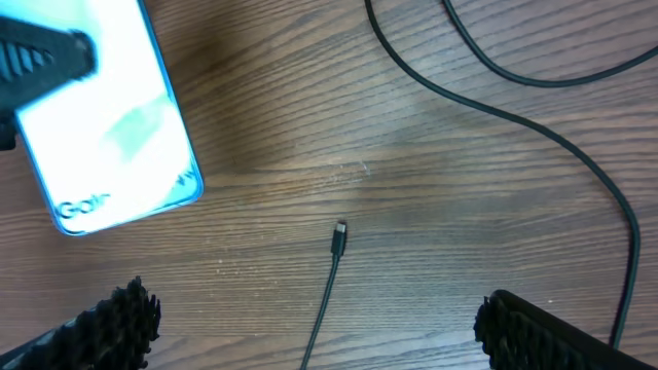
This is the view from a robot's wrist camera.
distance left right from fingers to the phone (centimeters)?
Left 10.8 cm
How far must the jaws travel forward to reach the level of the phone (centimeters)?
8.4 cm
